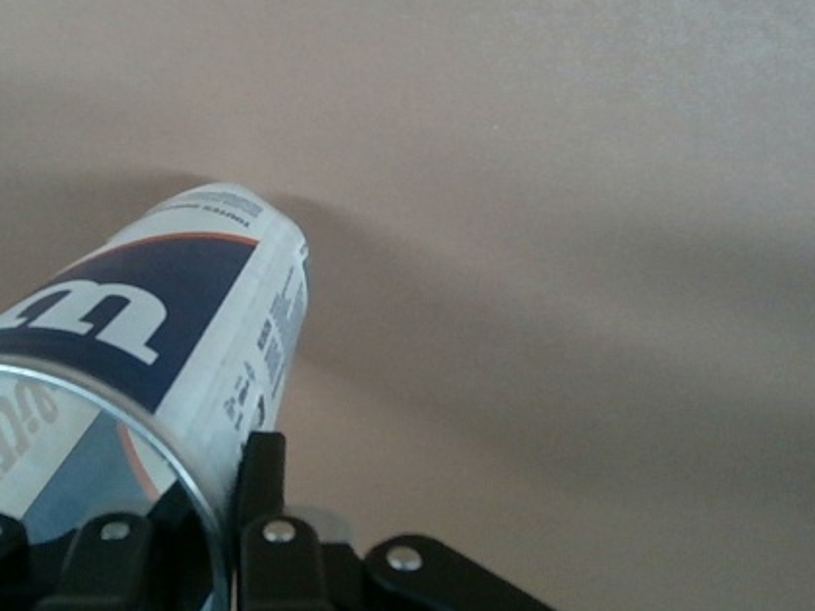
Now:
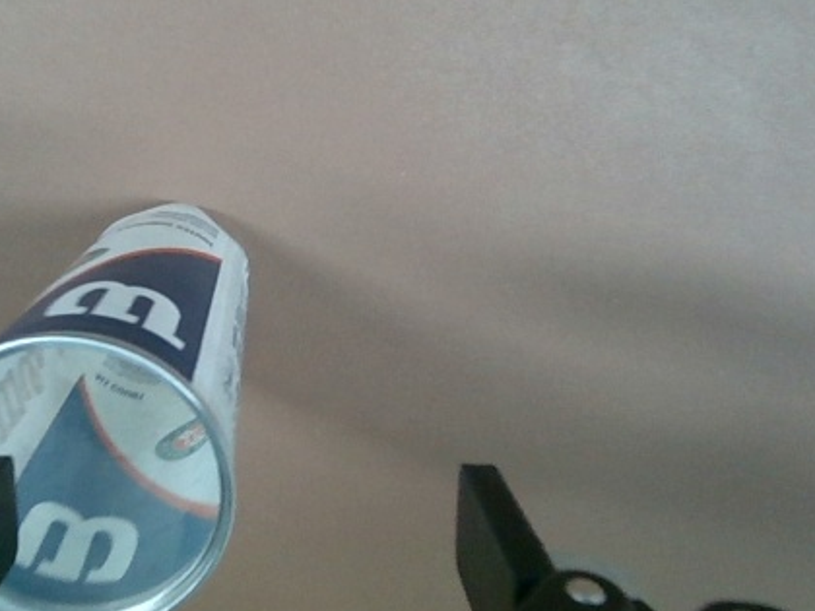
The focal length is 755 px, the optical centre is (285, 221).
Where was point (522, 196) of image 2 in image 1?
[628, 150]
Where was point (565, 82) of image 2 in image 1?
[679, 22]
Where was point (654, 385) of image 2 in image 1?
[771, 357]
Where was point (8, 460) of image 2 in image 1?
on the gripper
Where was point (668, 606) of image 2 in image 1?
[780, 596]
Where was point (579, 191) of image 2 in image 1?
[692, 144]
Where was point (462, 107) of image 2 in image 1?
[562, 52]
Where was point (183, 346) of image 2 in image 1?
moved
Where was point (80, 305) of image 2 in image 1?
moved
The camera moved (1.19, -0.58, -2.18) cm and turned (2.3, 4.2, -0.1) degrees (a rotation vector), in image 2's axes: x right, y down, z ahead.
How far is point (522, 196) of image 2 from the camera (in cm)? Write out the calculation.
Same point in image 1: (628, 150)
Lens distortion: small
With the camera's turn undone = (628, 150) rotated by (-2.3, -4.2, 0.1) degrees = (562, 183)
Shift in x = 562 - 522 = 40 px
Pixels from centre = 562 - 285 = 277 px
Depth = (focal length * move right - pixels from centre * move ahead) / shift = (755 * 1.19 - 277 * (-2.18)) / 40 = (898.45 - (-603.86)) / 40 = 1502.31 / 40 = 37.6 cm
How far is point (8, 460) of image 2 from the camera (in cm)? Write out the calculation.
Same point in image 1: it moves with the camera, so can't triangulate
Depth by eye: about 14.6 cm
